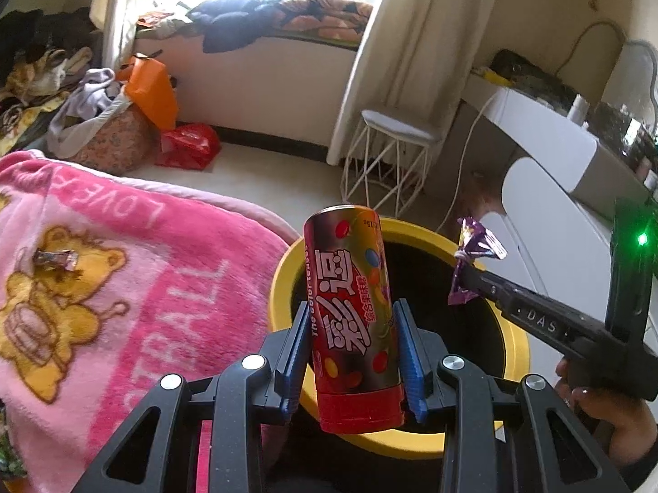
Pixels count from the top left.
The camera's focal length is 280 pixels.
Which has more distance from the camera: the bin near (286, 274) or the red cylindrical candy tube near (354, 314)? the bin
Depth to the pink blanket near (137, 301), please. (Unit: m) ~0.196 m
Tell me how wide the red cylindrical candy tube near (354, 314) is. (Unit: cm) ~3.1 cm
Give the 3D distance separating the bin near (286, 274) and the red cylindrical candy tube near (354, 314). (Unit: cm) ~14.6 cm
